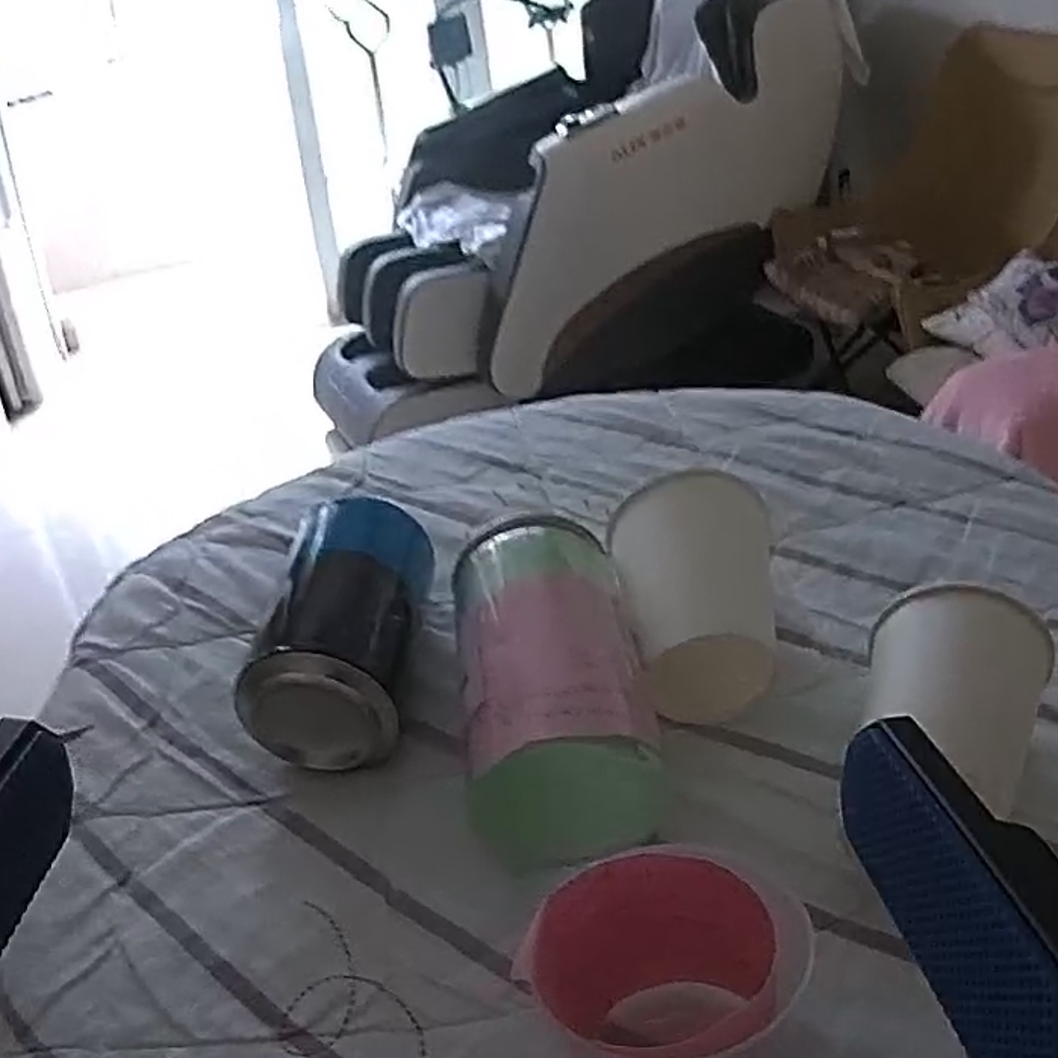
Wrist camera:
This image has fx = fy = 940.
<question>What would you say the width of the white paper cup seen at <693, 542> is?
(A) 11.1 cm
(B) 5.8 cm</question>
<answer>B</answer>
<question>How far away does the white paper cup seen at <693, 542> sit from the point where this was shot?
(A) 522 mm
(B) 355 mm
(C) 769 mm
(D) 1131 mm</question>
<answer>B</answer>
